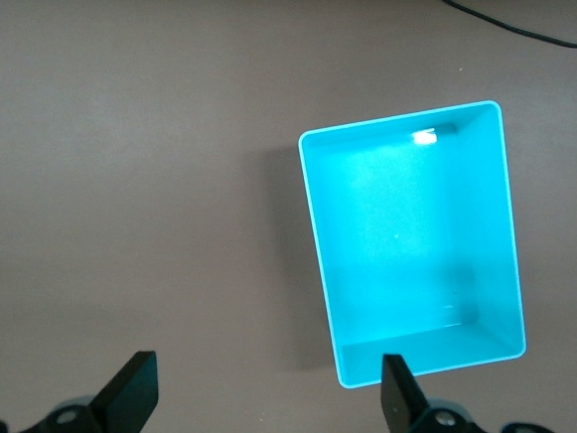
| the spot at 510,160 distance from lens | 55 centimeters |
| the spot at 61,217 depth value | 55 centimeters |
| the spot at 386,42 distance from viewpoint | 53 centimeters |
